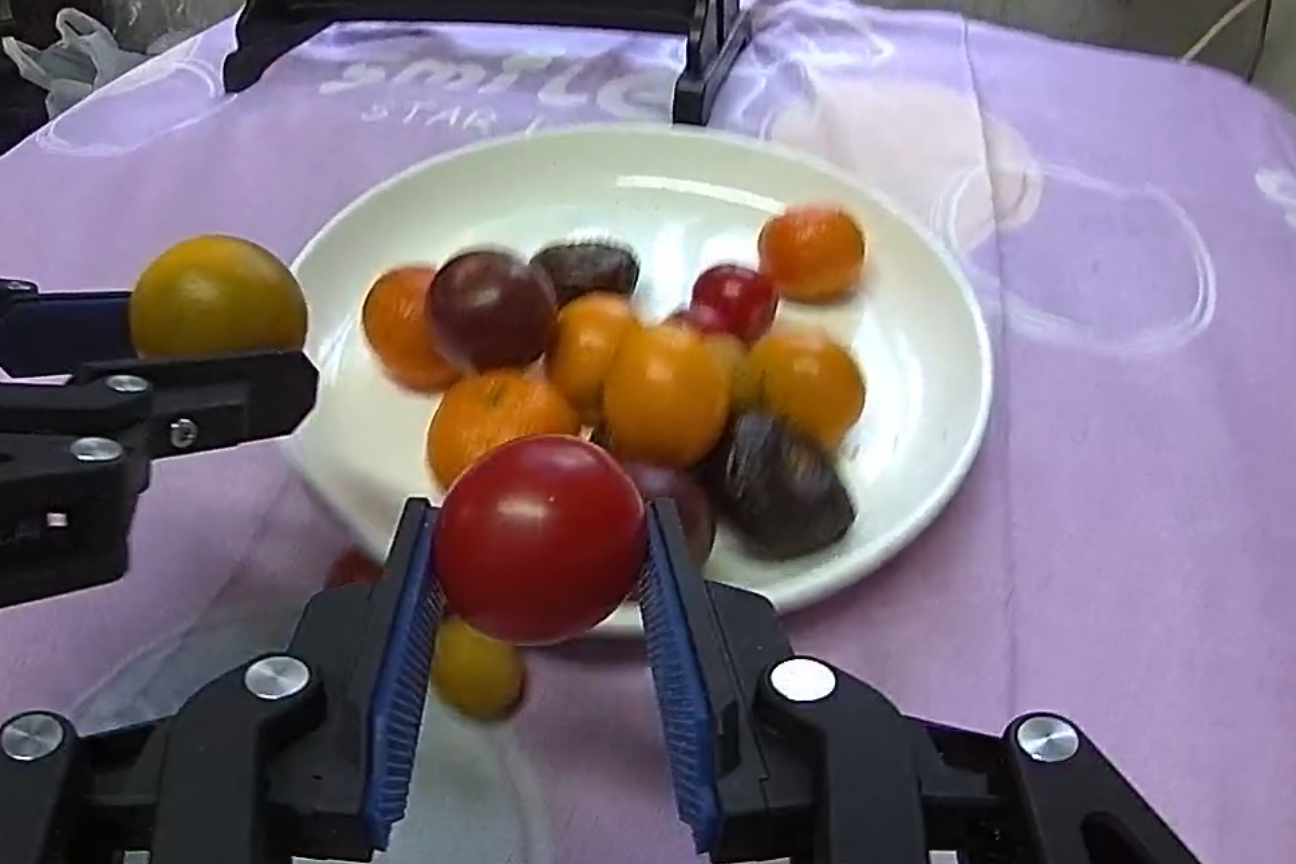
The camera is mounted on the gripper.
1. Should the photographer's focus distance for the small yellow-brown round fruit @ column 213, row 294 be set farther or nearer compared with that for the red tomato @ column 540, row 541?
Farther.
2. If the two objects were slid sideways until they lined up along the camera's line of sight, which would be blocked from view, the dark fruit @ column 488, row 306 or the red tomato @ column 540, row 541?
The dark fruit.
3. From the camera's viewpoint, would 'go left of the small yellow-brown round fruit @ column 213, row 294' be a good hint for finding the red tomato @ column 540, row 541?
No.
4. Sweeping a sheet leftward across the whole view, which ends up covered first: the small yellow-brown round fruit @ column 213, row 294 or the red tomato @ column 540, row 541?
The red tomato.
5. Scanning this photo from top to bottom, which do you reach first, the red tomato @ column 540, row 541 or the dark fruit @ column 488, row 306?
The dark fruit.
